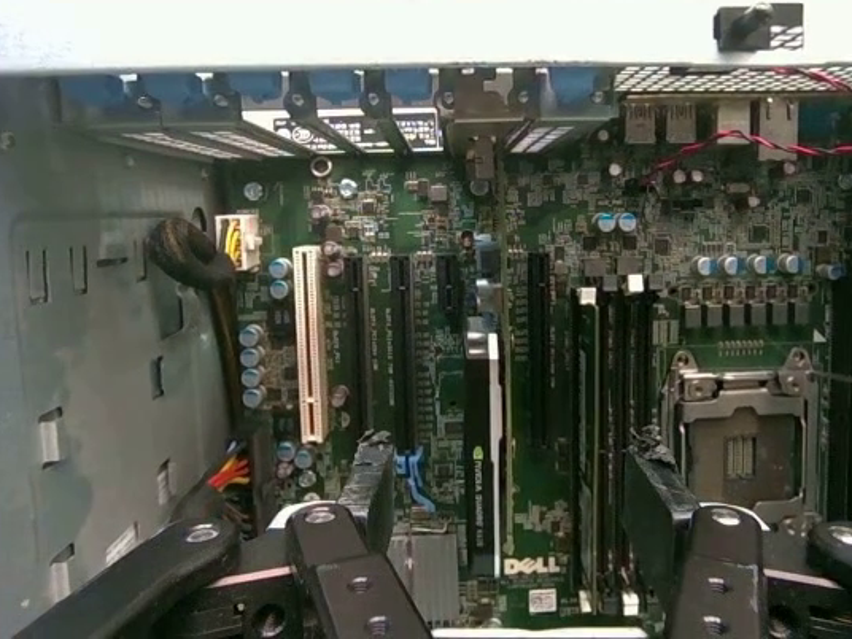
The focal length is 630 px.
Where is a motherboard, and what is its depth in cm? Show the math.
Location: (628, 288)
Endpoints: (245, 395), (829, 343)
Apparent size = √((829 - 245)² + (395 - 343)²) = 586 px
Actual size ≈ 27.1 cm
Depth = focal length × actual size / apparent size = 630 × 27.1 / 586 = 29.1 cm
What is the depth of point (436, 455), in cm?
29.0
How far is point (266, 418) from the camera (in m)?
0.282
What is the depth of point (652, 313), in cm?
28.4
